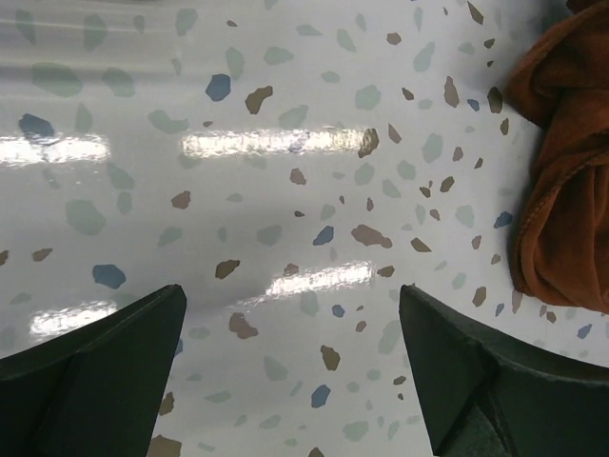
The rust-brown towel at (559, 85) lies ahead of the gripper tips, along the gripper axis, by 17 centimeters.
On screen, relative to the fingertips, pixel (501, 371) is lower.
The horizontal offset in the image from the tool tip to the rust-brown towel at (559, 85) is 18 centimeters right.
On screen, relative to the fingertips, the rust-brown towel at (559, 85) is higher.
